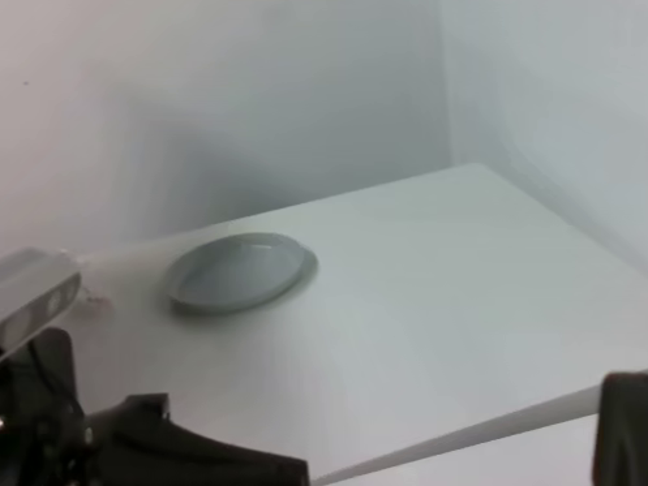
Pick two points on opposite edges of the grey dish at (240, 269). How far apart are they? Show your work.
Real size ≈ 17.5 cm
Edges: (165, 293), (312, 252)
Size in pixels = √((312 − 165)² + (293 − 252)²) = 153 px
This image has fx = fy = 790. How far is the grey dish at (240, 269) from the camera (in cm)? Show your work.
Distance from the camera = focal length × real size ÷ size in pixels = 790 × 17.5 ÷ 153 = 90.4 cm
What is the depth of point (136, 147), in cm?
114.7
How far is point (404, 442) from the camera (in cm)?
66.3
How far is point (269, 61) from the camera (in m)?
1.145
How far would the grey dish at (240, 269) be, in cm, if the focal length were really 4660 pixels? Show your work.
Distance from the camera = focal length × real size ÷ size in pixels = 4660 × 17.5 ÷ 153 = 533.0 cm
